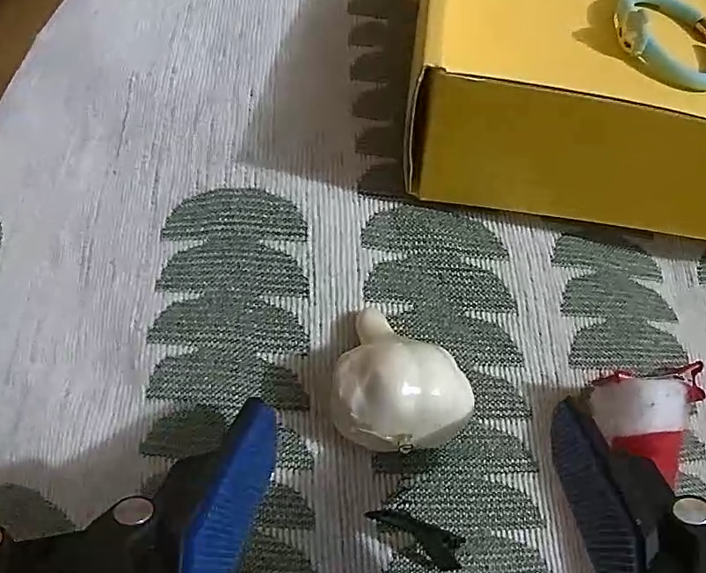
the small black clip at (439, 547) range from camera:
126 millimetres
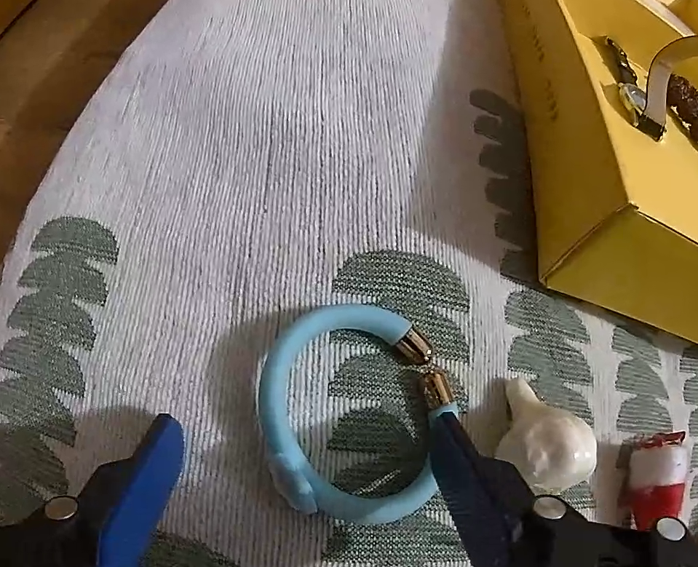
the watch at (635, 97) range from camera:
230 millimetres
